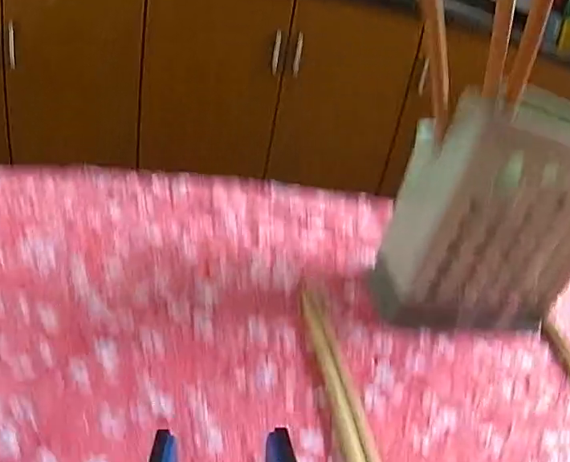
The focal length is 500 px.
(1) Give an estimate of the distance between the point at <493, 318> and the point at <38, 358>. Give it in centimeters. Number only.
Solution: 26.5
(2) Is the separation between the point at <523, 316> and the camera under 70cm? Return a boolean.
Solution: true
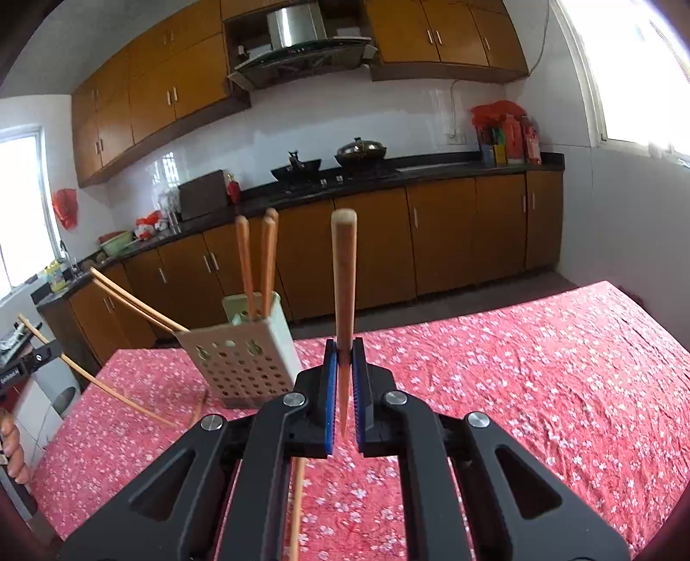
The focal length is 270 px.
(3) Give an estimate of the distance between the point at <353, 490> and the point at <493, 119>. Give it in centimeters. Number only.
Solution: 204.6
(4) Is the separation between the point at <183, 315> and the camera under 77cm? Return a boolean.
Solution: false
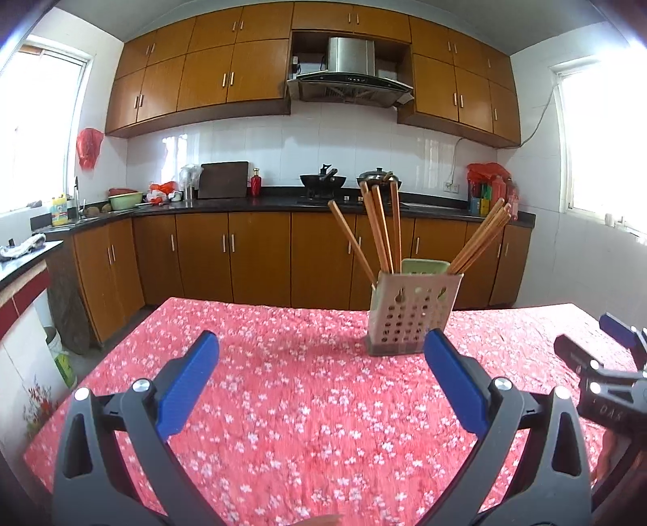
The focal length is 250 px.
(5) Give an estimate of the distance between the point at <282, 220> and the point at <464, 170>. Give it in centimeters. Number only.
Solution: 171.1
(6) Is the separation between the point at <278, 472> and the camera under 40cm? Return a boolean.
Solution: true
